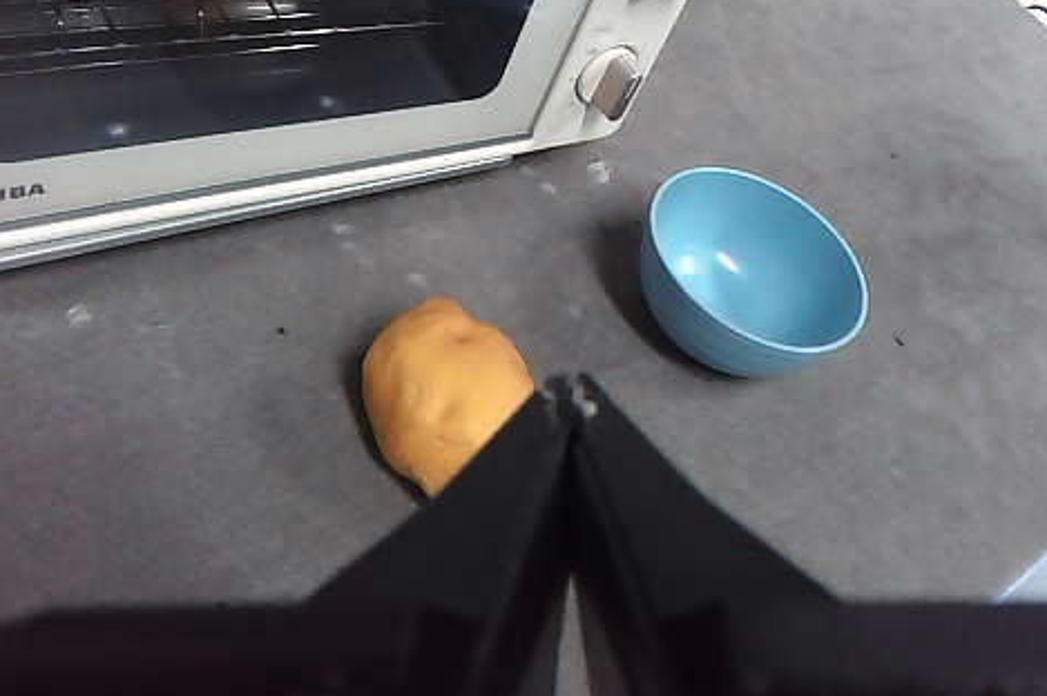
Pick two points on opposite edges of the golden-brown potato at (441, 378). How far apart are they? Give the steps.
Physical size: about 6.6 cm
Edge pixels: (377, 446), (492, 325)
Apparent size = sqrt((492 - 377)^2 + (446 - 325)^2) = 167 px
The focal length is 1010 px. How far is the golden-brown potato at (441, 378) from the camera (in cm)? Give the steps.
Depth = focal length * physical size / apparent size = 1010 * 6.6 / 167 = 39.9 cm
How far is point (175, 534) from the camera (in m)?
0.373
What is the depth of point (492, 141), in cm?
53.2
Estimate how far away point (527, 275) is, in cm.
52.7
